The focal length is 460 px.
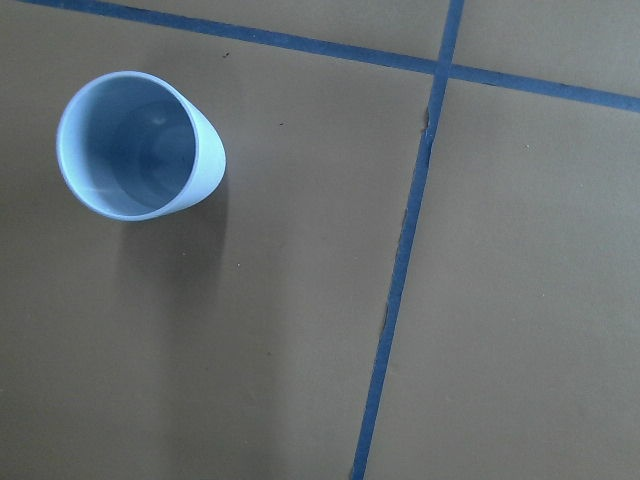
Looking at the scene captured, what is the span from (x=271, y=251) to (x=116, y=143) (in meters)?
0.13

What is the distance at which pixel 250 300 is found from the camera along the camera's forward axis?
1.172 ft

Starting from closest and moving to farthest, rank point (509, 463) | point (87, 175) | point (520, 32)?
point (87, 175), point (520, 32), point (509, 463)

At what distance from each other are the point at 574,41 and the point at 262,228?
26.4 centimetres

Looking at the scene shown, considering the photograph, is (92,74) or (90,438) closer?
(92,74)

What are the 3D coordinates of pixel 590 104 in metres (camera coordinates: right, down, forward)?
(0.196, -0.097, 0.335)

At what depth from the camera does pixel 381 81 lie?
0.34m

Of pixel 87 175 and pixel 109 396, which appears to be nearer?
pixel 87 175

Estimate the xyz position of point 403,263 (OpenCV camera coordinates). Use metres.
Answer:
(0.062, 0.019, 0.351)

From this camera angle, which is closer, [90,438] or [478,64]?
[478,64]

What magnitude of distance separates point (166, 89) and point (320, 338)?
8.24 inches

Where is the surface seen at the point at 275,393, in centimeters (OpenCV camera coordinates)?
(-3.6, 12.2, 36.3)

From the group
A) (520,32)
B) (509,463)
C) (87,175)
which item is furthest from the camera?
(509,463)

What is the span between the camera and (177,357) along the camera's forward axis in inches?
14.29

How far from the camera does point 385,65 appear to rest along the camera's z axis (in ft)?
1.11

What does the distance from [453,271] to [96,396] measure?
0.30 meters

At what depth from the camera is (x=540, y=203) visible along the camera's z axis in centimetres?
34.3

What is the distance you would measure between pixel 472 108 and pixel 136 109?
0.23 meters

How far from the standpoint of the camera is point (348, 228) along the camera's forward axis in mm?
350

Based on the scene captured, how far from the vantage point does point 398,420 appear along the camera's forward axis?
361 millimetres

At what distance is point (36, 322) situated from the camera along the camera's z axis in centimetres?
36.4

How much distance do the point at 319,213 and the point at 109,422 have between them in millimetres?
237

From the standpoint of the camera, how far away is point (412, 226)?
13.70 inches
